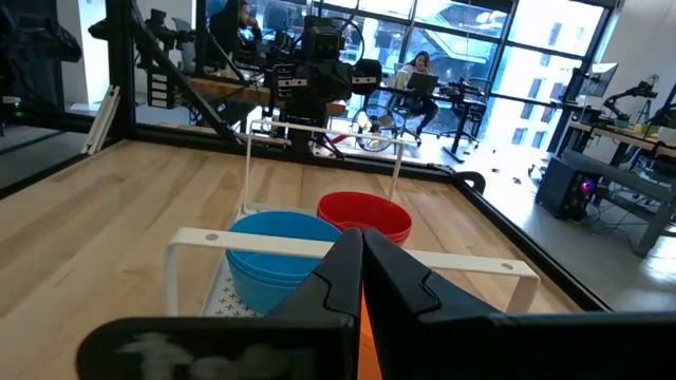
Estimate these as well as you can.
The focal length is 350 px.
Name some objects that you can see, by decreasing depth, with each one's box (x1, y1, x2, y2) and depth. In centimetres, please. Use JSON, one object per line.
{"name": "black office chair", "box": [387, 94, 421, 147], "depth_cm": 446.5}
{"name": "laptop", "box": [407, 72, 438, 95], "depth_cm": 433.0}
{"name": "computer monitor", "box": [581, 63, 619, 97], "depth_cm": 376.4}
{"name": "black computer tower", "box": [536, 158, 600, 221], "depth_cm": 320.8}
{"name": "red plastic bowl", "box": [317, 192, 412, 243], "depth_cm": 47.8}
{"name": "blue plastic bowl", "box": [227, 211, 341, 282], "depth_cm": 39.2}
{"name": "blue plastic bowl", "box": [230, 265, 298, 315], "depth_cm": 29.7}

